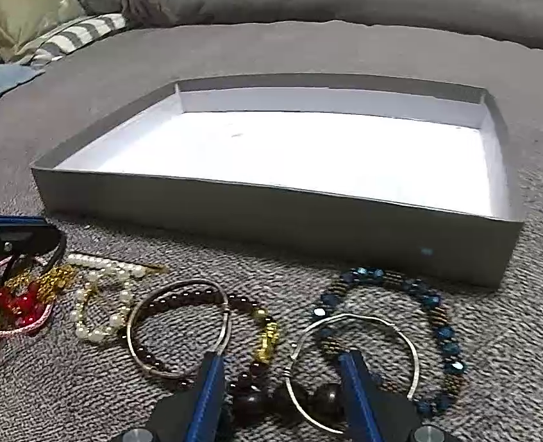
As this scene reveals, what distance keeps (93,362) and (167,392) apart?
40 mm

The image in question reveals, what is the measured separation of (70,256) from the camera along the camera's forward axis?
20.0cm

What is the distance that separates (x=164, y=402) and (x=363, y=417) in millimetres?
47

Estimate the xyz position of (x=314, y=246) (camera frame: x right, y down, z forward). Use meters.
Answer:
(0.019, 0.011, 0.174)

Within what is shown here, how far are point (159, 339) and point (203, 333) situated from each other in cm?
2.1

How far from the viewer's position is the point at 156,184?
0.619ft

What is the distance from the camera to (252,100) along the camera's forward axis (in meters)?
0.353

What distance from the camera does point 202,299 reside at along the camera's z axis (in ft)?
0.546

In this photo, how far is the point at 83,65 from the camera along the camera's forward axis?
756mm

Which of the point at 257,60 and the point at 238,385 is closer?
the point at 238,385

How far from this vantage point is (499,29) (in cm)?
65.5

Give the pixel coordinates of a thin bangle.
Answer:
[182, 326]

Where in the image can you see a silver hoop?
(352, 326)

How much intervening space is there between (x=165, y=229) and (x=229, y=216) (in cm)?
4.6

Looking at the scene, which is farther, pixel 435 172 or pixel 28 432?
pixel 435 172

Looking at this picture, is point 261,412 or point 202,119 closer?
point 261,412

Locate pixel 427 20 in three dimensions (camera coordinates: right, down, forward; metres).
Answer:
(0.323, -0.435, 0.714)

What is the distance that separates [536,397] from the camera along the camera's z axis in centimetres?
11.4

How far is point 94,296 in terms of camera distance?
0.591 feet
